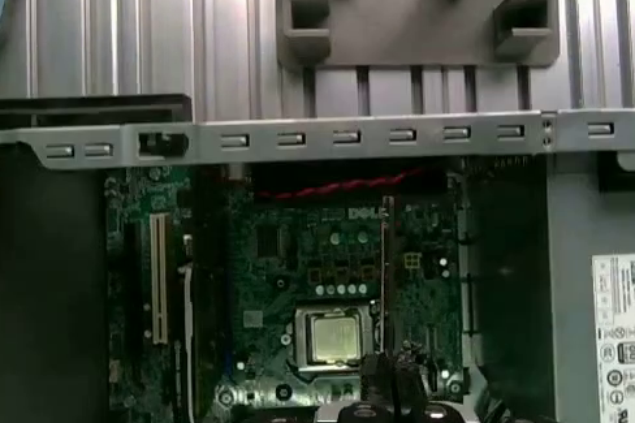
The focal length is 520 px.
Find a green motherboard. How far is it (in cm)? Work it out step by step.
Location: (290, 322)
Opposite edges: (109, 322), (461, 318)
Size in the image = √((461 - 109)² + (322 - 318)²) = 352 px
Actual size ≈ 24.3 cm
Depth = focal length · actual size / size in the image = 520 · 24.3 / 352 = 35.9 cm
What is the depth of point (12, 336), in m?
0.247
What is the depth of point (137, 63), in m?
0.374
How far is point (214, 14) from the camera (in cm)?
37.7
